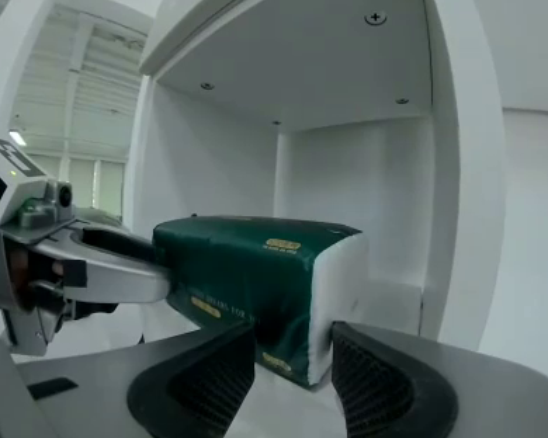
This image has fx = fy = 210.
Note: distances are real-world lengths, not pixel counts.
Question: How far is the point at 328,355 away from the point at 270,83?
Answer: Best guess: 23.4 cm.

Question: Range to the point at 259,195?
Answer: It's roughly 33.3 cm from the lens.

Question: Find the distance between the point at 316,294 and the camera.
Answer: 9.0 cm, roughly.

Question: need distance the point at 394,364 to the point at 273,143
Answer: Estimated: 33.7 cm.

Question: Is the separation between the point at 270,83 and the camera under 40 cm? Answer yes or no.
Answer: Yes

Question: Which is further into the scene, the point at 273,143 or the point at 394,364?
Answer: I'd go with the point at 273,143.

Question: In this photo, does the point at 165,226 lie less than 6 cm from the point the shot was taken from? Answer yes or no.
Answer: No

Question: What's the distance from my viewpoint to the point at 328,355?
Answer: The point at 328,355 sits about 10.0 cm away.

